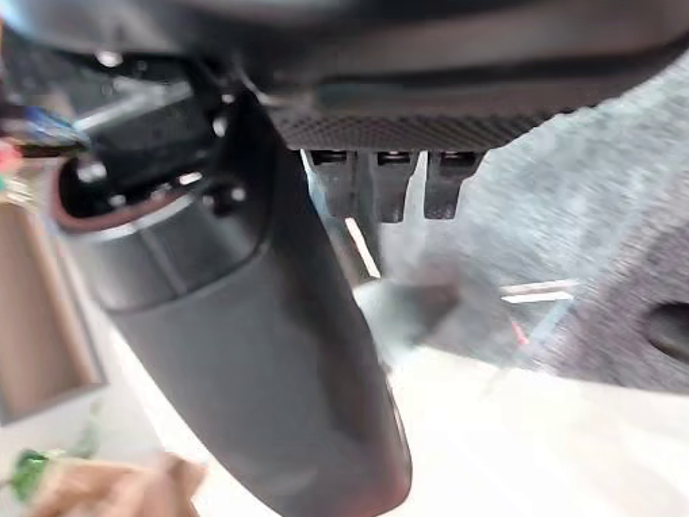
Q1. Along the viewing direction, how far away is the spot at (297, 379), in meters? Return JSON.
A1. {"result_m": 0.085}

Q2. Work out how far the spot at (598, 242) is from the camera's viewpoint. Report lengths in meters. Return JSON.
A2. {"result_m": 0.523}

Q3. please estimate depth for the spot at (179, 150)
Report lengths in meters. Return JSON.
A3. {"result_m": 0.064}

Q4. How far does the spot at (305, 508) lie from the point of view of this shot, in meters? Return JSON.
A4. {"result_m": 0.104}

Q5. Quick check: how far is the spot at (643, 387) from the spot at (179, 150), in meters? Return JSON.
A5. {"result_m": 0.709}

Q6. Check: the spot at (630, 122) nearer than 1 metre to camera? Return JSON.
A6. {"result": true}

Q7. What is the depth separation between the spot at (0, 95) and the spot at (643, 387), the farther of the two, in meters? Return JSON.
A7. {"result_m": 0.186}

